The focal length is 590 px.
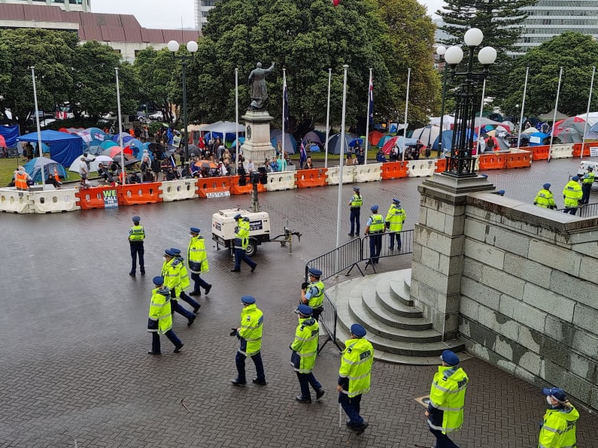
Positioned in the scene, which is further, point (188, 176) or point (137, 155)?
point (137, 155)

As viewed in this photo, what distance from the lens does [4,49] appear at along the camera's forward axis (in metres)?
39.2

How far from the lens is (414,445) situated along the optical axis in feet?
29.5

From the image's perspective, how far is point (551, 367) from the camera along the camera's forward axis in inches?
406

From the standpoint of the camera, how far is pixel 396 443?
9047 mm

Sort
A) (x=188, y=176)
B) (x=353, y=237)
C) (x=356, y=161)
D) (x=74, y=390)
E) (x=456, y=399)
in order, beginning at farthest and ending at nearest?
1. (x=356, y=161)
2. (x=188, y=176)
3. (x=353, y=237)
4. (x=74, y=390)
5. (x=456, y=399)

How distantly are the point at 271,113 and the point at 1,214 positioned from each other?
56.8 feet

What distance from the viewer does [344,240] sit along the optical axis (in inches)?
768

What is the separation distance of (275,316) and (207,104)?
82.2 feet

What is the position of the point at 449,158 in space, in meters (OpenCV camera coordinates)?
(3.10, -1.36, 12.25)

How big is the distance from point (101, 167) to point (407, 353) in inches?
828

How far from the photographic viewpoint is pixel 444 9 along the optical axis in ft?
169

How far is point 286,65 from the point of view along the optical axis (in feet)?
112

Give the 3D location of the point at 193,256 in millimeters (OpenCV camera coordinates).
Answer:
(-2550, 791, 14208)

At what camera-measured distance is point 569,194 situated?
62.0 feet

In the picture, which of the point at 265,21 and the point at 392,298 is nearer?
the point at 392,298

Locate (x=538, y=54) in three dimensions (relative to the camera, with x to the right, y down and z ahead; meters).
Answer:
(20.36, -14.41, 50.64)

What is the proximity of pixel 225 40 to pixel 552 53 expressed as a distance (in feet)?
98.6

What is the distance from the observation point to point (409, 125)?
44285 mm

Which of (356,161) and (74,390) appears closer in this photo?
(74,390)

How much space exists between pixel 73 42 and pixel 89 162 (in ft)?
68.2

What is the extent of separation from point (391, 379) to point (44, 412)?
605 cm

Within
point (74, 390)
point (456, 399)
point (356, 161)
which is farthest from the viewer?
point (356, 161)
